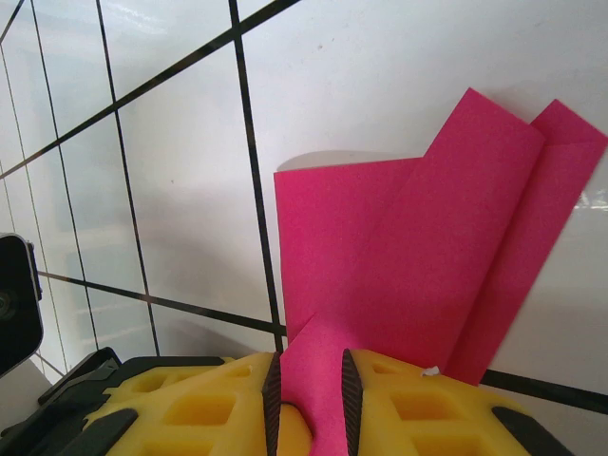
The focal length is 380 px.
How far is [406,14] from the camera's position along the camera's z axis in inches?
3.27

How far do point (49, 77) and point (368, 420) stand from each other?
28.7 centimetres

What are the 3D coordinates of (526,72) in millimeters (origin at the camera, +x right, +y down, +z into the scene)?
(42, -30, 70)

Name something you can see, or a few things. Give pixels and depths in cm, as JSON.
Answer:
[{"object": "paper", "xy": [418, 247], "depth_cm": 8.6}]

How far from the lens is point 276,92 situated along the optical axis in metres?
0.113

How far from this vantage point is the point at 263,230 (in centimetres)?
12.7

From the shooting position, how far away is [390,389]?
0.227 ft

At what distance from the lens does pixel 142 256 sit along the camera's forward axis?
194mm

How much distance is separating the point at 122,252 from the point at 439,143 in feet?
0.620

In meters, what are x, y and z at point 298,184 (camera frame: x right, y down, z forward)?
(-0.001, -0.014, 0.111)

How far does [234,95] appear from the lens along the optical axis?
12.6 centimetres

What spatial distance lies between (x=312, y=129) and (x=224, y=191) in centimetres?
4.7

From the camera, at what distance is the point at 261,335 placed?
0.453 ft

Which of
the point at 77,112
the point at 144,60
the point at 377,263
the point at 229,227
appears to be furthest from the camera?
the point at 77,112

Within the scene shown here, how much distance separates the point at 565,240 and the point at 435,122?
0.035m

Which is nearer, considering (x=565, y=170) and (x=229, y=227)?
(x=565, y=170)

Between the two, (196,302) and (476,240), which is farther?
(196,302)

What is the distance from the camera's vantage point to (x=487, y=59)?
74 mm
